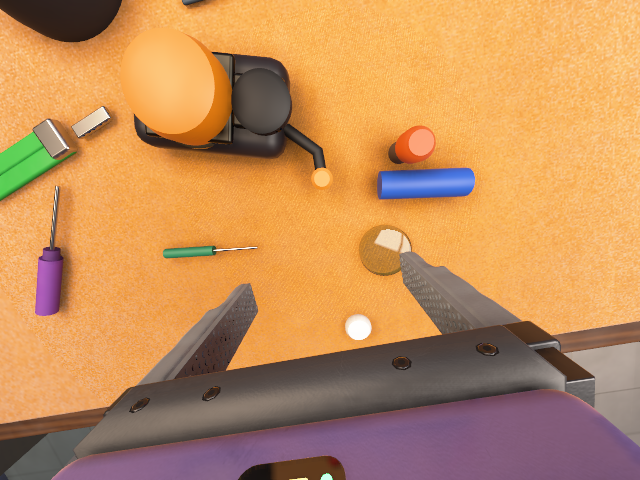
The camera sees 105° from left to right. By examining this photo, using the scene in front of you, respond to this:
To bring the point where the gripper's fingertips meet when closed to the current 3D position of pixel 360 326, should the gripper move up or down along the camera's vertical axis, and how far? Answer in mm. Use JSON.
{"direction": "down", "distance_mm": 111}

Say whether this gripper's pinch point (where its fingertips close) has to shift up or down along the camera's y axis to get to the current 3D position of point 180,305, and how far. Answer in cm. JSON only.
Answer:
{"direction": "down", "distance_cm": 8.1}

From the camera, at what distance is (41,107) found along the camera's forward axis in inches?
14.31

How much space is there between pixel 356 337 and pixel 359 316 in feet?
0.117

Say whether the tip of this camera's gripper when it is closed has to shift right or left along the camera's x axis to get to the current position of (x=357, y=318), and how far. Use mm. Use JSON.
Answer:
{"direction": "right", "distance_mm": 58}

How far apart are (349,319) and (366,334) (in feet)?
0.121

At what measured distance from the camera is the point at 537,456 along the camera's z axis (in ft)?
0.121

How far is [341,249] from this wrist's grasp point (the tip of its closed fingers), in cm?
21.5

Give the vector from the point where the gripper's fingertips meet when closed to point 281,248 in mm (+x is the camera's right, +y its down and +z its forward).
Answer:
(-67, -18, 215)

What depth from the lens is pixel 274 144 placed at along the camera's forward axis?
0.317 m

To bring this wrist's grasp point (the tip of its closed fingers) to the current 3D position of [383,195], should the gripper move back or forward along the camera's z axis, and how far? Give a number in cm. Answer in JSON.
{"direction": "forward", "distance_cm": 15.9}

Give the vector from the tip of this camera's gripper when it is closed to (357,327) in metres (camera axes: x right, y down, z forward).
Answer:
(0.057, 0.113, 0.224)

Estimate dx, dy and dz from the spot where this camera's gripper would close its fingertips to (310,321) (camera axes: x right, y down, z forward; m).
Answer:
(-0.021, 0.109, 0.242)

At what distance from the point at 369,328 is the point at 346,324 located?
0.038 m

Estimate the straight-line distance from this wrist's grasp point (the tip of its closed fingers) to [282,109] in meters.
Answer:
0.216

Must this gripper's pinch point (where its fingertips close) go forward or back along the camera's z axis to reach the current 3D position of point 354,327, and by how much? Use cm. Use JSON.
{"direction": "forward", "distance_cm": 22.5}

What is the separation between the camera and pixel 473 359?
0.190 feet

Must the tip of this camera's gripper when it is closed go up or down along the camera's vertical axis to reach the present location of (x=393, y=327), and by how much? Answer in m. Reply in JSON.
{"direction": "down", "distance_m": 0.118}

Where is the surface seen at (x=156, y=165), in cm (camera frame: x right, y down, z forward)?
(-25.0, -11.4, 37.6)

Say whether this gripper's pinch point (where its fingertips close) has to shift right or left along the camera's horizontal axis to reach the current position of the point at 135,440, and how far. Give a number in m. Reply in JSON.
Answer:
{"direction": "left", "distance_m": 0.047}
